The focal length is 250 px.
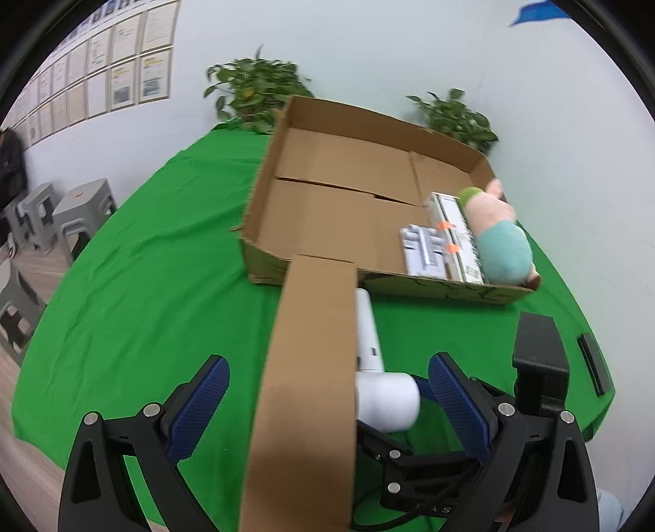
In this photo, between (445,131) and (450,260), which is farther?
(445,131)

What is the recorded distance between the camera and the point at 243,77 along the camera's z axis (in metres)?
0.96

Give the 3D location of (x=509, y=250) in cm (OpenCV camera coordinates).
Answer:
(32.6, -5.2, 35.6)

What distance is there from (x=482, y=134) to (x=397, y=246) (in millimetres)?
1094

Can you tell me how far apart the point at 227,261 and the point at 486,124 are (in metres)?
1.41

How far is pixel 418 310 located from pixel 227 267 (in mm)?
307

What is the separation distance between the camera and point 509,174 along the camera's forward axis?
855mm

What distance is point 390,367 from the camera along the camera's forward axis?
0.31 m

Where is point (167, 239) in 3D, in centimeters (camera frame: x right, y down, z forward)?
(-28.6, -7.4, 38.9)

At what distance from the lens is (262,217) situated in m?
0.40

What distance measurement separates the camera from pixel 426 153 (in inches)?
22.38

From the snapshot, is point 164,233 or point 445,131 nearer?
point 164,233

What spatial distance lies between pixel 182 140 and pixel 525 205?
6.347 ft

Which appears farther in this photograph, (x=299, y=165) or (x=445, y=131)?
(x=445, y=131)

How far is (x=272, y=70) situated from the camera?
0.96m

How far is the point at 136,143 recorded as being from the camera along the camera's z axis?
1.20 m

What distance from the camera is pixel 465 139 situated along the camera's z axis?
1.00 metres

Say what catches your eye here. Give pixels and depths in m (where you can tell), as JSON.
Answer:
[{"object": "big open carton", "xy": [352, 180], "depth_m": 0.482}, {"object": "long cardboard box", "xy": [307, 389]}, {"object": "white packet", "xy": [424, 250], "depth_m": 0.413}, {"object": "green-and-white box", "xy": [457, 233], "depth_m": 0.418}, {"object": "plush toy", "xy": [500, 237], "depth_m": 0.376}]
